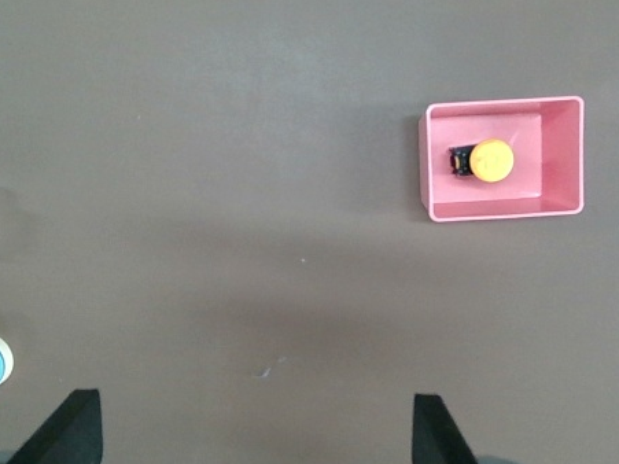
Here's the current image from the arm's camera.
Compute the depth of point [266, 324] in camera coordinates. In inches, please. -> about 23.2 in
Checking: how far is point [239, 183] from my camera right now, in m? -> about 0.563 m
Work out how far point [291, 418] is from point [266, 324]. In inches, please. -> about 4.4 in
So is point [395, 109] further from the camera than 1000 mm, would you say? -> no
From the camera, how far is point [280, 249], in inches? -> about 22.7 in
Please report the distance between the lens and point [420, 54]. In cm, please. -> about 54.5 cm
